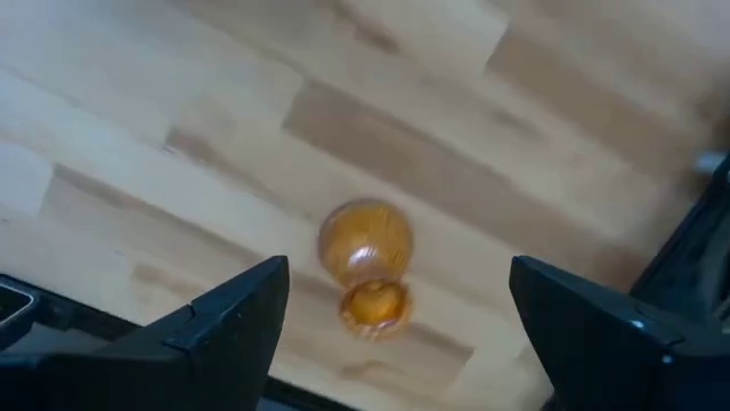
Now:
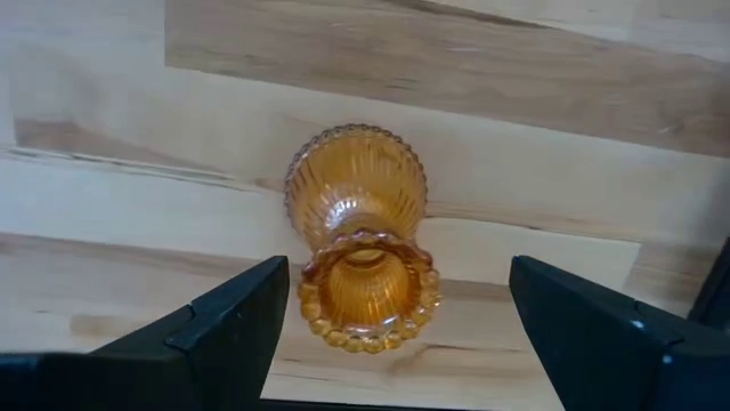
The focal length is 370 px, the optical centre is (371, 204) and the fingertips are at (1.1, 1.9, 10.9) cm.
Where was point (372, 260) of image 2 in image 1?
[376, 289]
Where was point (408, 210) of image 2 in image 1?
[400, 264]
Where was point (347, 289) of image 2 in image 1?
[364, 301]
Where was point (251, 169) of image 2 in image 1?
[306, 206]
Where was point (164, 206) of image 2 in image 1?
[238, 210]
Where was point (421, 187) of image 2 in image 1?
[410, 251]
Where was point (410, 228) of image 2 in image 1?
[397, 277]
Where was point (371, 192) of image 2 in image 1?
[383, 248]
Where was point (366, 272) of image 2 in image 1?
[373, 295]
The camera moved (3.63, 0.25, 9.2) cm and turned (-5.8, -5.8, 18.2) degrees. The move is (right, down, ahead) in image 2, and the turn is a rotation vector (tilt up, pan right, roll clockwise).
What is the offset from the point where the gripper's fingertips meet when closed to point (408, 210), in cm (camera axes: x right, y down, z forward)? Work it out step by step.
Match in image 1: (400, 264)
Lens distortion: small
Without the rotation = (400, 264) rotated by (5.8, 5.8, -18.2) degrees = (449, 209)
Disparity in x = 449 − 408 = 41 px
Pixels from centre = 449 − 371 = 78 px
Depth = (focal length × move right − pixels from centre × move ahead) / disparity = (370 × 3.63 − 78 × 9.2) / 41 = (1343.1 − 717.6) / 41 = 625.5 / 41 = 15.3 cm
Right of the camera = (x − centre x) × depth / focal length = (408 − 371) × 15.3 / 370 = 1.5 cm
Down from the camera = (y − centre y) × depth / focal length = (210 − 204) × 15.3 / 370 = 0.2 cm
From the fingertips = (right, down, depth) − fingertips = (1.5, 0.2, 15.3) − (1.1, 1.9, 10.9) = (0.4, -1.7, 4.4) cm
Between the fingers? no
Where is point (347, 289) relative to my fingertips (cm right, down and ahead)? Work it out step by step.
Match in image 1: (364, 301)
Lens distortion: small
Without the rotation = (364, 301) rotated by (5.8, 5.8, -18.2) degrees = (425, 255)
Disparity in x = 425 − 347 = 78 px
Pixels from centre = 425 − 371 = 54 px
Depth = (focal length × move right − pixels from centre × move ahead) / disparity = (370 × 3.63 − 54 × 9.2) / 78 = (1343.1 − 496.8) / 78 = 846.3 / 78 = 10.8 cm
Right of the camera = (x − centre x) × depth / focal length = (347 − 371) × 10.8 / 370 = -0.7 cm
Down from the camera = (y − centre y) × depth / focal length = (289 − 204) × 10.8 / 370 = 2.5 cm
From the fingertips = (right, down, depth) − fingertips = (-0.7, 2.5, 10.8) − (1.1, 1.9, 10.9) = (-1.8, 0.6, -0.1) cm
Between the fingers? yes
